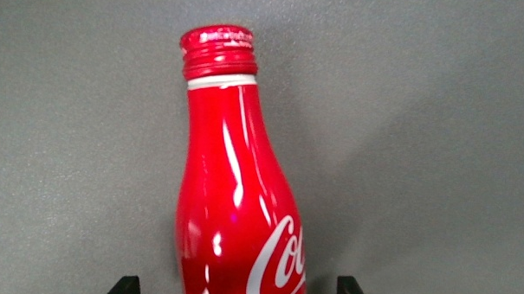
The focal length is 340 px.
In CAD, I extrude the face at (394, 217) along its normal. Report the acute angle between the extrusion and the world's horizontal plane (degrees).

About 90°.

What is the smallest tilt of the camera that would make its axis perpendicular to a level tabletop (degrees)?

About 5°.

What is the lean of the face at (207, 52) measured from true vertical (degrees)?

About 84°.

